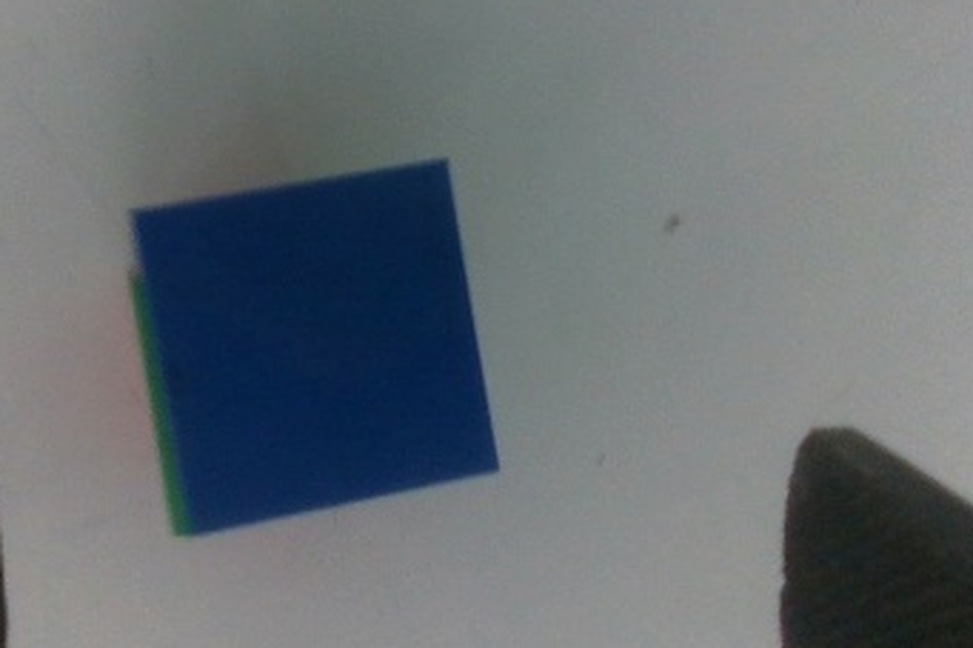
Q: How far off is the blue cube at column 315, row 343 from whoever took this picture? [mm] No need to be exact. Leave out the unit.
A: 180
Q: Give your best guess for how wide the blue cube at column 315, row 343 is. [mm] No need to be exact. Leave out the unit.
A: 46
